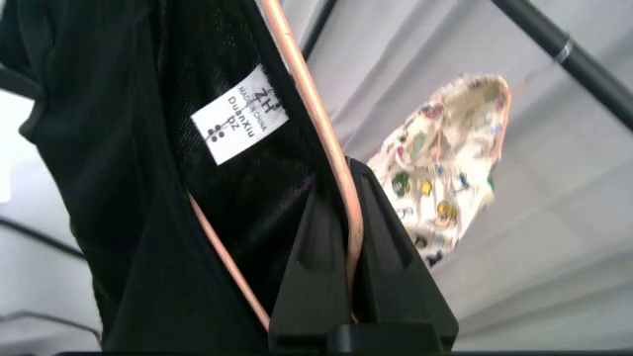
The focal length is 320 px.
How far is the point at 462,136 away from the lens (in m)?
0.509

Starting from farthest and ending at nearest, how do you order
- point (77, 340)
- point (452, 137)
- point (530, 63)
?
point (530, 63) → point (77, 340) → point (452, 137)

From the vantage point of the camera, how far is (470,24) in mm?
1041

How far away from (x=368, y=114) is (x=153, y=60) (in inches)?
54.75

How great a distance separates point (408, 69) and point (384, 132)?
284mm

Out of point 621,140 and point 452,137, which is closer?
point 452,137

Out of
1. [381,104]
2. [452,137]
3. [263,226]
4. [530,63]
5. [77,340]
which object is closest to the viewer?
[263,226]

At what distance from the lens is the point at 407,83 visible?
1286 mm

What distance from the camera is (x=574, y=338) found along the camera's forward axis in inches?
36.27

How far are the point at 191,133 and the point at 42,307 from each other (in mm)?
1107

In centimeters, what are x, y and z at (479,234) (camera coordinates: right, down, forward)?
(55.1, 20.3, 106.3)

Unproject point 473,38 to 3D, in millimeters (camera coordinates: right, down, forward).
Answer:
(523, -448, 1048)

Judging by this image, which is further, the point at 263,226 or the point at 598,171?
the point at 598,171

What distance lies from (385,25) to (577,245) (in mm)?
1017

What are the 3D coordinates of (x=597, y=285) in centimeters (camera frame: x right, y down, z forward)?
(76.6, 30.2, 85.0)

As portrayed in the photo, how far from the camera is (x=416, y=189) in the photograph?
0.465m

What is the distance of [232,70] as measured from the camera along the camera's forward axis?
14.2 centimetres

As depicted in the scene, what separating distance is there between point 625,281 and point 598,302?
8.8cm

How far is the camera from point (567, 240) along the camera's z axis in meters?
0.879

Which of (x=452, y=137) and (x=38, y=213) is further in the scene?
(x=38, y=213)

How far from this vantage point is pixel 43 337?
70.6 centimetres

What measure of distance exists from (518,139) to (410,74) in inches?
19.10

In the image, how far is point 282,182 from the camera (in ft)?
0.454
